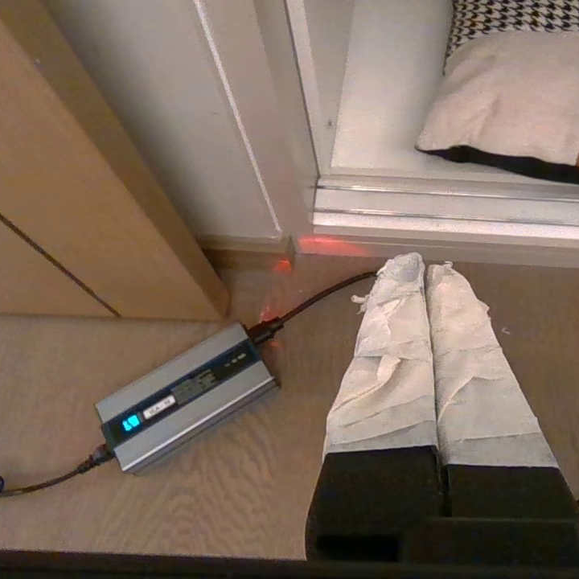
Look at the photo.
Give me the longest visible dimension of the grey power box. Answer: 8.4 inches
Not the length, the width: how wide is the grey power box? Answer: 4.0 inches
